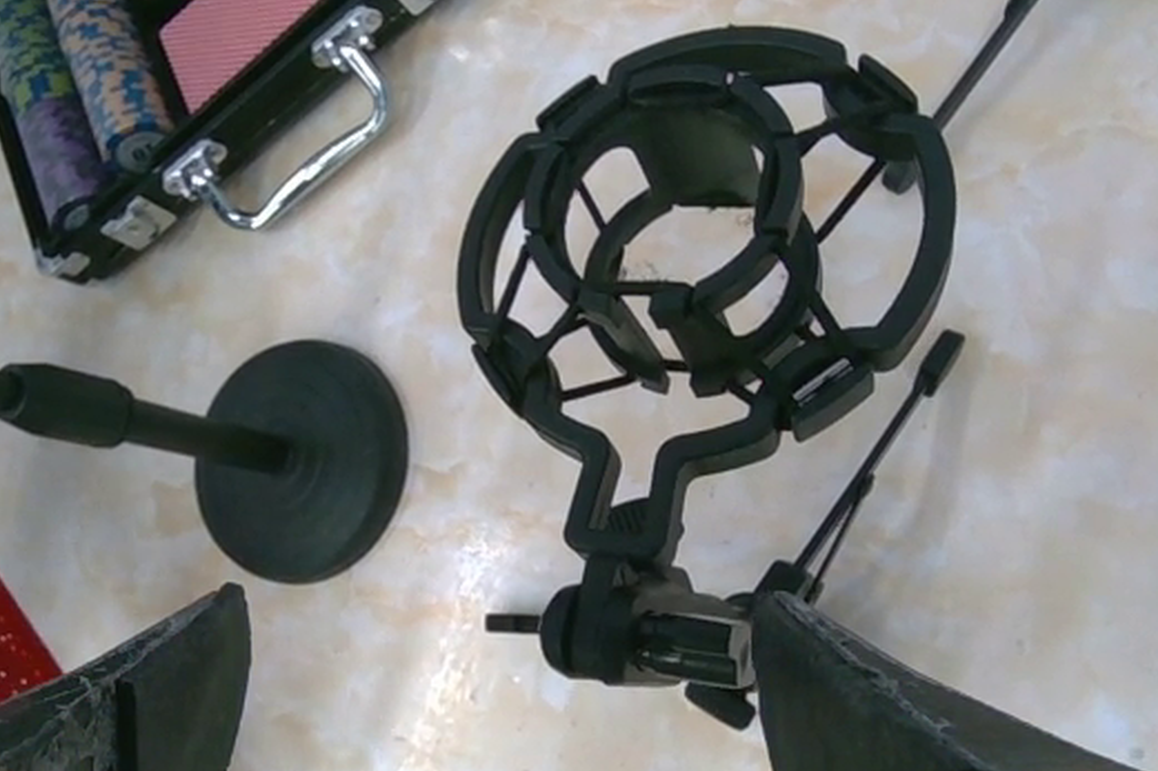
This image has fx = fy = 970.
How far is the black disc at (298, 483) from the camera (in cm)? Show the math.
Actual size ~ 10.7 cm
Endpoints: (279, 580), (327, 342)
Size in the image = sqrt((327 - 279)**2 + (580 - 342)**2) = 243 px
Distance from the camera = focal length * actual size / size in the image = 970 * 10.7 / 243 = 42.7 cm
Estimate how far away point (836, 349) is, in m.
0.163
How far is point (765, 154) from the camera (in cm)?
17.8
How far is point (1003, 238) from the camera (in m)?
0.326
